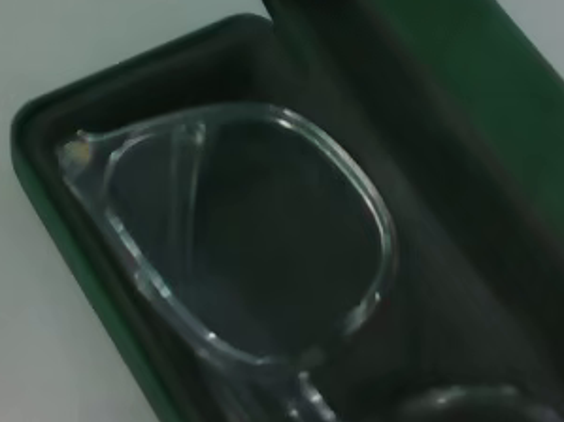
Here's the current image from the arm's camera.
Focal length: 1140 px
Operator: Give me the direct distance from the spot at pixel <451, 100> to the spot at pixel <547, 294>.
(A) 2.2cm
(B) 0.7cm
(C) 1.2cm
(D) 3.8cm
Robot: D
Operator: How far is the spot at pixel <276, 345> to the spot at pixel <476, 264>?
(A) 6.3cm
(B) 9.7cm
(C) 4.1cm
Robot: C
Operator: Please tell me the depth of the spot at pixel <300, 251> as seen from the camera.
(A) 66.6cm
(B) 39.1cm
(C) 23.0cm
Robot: C
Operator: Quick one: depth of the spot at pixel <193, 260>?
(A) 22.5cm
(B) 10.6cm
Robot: A
